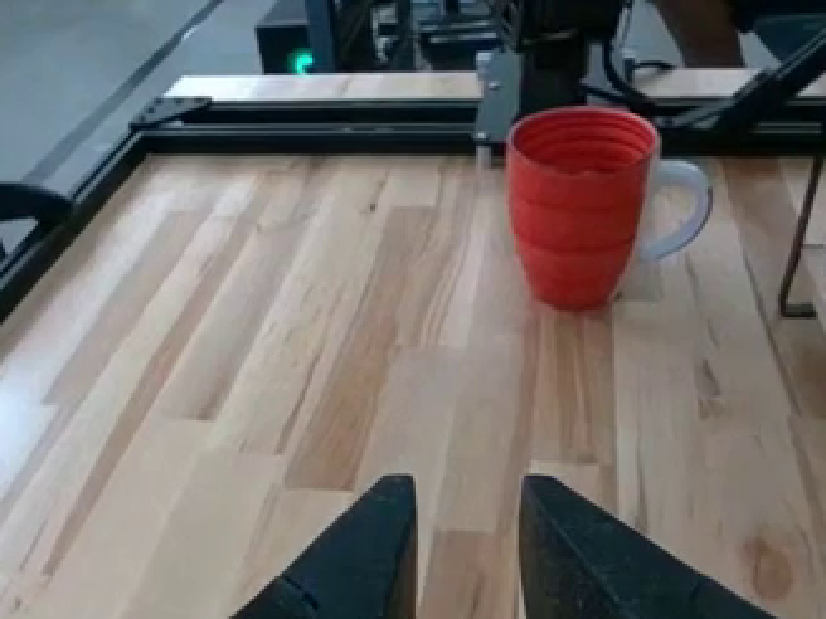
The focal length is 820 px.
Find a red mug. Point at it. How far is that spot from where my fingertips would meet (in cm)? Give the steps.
Where the fingertips would meet: at (478, 514), depth ~ 11.0 cm
Red mug: at (585, 149), depth ~ 48.8 cm
Forward = object depth - fingertip depth = 48.8 - 11.0 = 37.8 cm
Right of the fingertips ~ 9.9 cm
Down from the fingertips ~ -15.2 cm
Straight-line distance = sqrt(forward**2 + right**2 + down**2) = sqrt(37.8**2 + 9.9**2 + (-15.2)**2) = 41.9 cm
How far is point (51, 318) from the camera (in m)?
0.559
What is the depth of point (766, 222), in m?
0.581
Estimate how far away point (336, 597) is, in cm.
7.0
